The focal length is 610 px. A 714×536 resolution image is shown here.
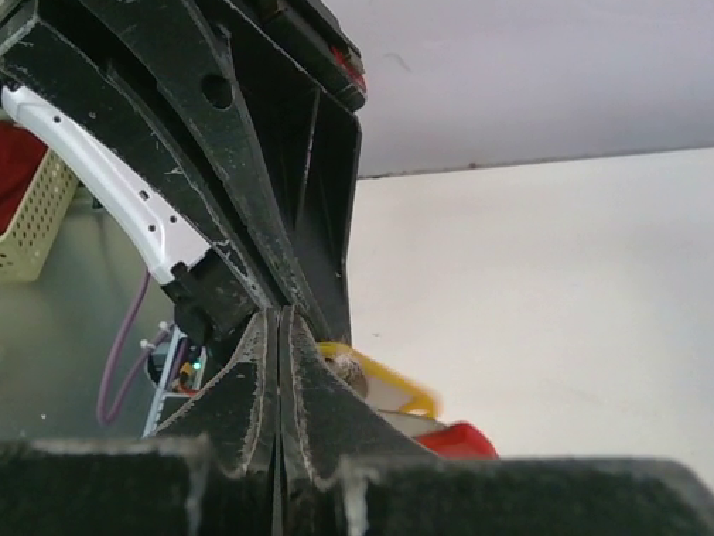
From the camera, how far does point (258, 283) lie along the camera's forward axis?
0.559 feet

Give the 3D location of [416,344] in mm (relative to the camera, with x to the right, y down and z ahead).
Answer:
(54, 72, 587)

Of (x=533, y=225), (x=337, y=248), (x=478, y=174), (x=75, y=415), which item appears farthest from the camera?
(x=478, y=174)

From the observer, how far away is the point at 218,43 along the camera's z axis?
0.148 meters

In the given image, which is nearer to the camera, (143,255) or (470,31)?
(143,255)

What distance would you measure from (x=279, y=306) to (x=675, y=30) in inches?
25.74

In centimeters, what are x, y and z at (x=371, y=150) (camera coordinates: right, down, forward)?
(1.6, -15.2, 79.3)

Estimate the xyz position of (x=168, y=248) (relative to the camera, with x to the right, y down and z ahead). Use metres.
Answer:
(-0.149, -0.016, 0.468)

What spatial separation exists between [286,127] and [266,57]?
0.88 inches

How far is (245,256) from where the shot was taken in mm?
168

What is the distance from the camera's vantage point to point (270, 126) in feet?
0.591

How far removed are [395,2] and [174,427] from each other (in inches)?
25.46

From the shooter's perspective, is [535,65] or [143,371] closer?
[143,371]

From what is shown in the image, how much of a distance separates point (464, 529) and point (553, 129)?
0.783 metres

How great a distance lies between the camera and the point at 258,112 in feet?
0.580

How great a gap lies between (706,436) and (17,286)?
2.386 feet

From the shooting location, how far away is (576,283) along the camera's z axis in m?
0.607

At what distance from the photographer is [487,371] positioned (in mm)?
559

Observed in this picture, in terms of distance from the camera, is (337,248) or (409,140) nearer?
(337,248)

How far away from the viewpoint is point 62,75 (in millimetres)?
145

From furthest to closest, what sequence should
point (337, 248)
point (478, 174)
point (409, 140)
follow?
point (409, 140)
point (478, 174)
point (337, 248)

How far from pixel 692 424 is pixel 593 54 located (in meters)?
0.396

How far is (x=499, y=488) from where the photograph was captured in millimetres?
33
